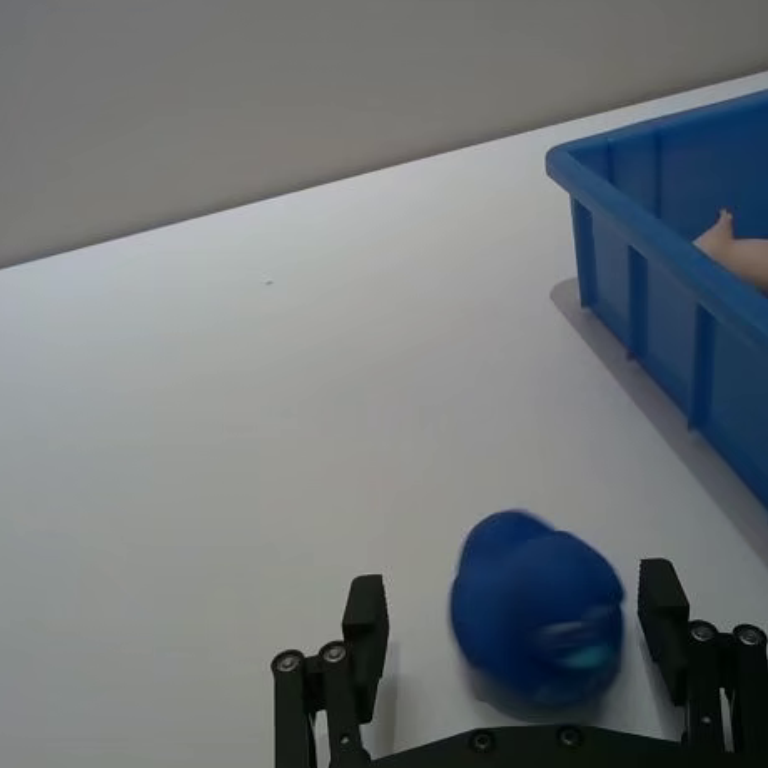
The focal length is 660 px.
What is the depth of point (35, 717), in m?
0.184
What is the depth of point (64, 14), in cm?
39.5
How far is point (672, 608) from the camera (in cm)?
16.3
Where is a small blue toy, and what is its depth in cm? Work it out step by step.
Pixel: (535, 595)
Edge pixels: (457, 572), (620, 654)
Apparent span = √((620 − 457)² + (654 − 572)²) = 182 px
Actual span ≈ 4.6 cm
Depth = focal length × actual span / apparent span = 660 × 4.6 / 182 = 16.7 cm
